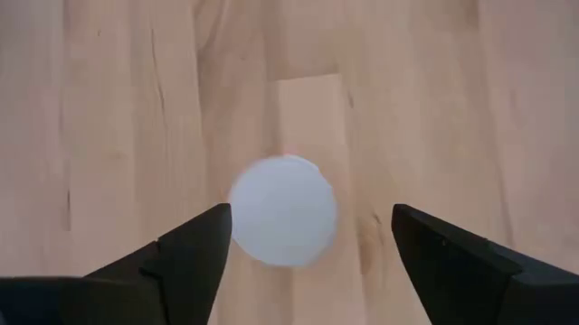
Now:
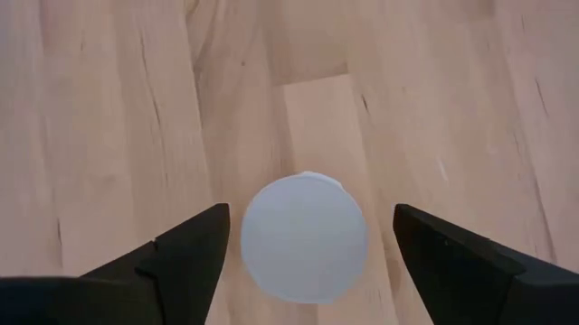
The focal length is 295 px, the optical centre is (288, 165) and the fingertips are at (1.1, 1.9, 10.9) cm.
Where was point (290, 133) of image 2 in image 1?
[281, 124]
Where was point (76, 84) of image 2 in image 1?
[91, 68]
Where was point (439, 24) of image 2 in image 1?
[426, 32]
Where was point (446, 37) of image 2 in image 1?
[431, 45]
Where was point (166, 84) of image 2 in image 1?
[171, 73]
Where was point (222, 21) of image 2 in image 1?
[226, 18]
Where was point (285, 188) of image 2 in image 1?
[269, 170]
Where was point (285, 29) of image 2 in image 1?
[283, 28]
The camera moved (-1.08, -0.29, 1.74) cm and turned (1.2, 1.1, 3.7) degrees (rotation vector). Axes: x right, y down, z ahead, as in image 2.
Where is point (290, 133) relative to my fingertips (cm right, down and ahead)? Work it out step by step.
Match in image 1: (281, 124)
Lens distortion: small
Without the rotation = (281, 124) rotated by (-1.2, -1.1, -3.7) degrees = (273, 131)
Parallax in x = 273 - 290 = -17 px
Pixels from centre = 273 - 288 = -15 px
Depth = (focal length * move right - pixels from centre * move ahead) / parallax = (295 * (-1.08) - (-15) * 1.74) / (-17) = (-318.6 - (-26.1)) / (-17) = -292.5 / (-17) = 17.2 cm
Right of the camera = (x - centre x) * depth / focal length = (290 - 288) * 17.2 / 295 = 0.1 cm
Down from the camera = (y - centre y) * depth / focal length = (133 - 165) * 17.2 / 295 = -1.9 cm
From the fingertips = (right, down, depth) - fingertips = (0.1, -1.9, 17.2) - (1.1, 1.9, 10.9) = (-1.0, -3.8, 6.3) cm
If I closed now, would that point be between the fingertips? no
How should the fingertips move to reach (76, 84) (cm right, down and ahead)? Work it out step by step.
Match in image 1: (91, 68)
Lens distortion: small
Without the rotation = (91, 68) rotated by (-1.2, -1.1, -3.7) degrees = (78, 87)
Parallax in y = 87 - 84 = 3 px, too small to triangulate
Estimated depth ≈ 17.8 cm
Right of the camera ≈ -12.9 cm
Down from the camera ≈ -5.0 cm
From the fingertips = (right, down, depth) - fingertips = (-12.9, -5.0, 17.8) - (1.1, 1.9, 10.9) = (-14.0, -6.9, 6.9) cm
If I closed now, would that point be between the fingertips? no
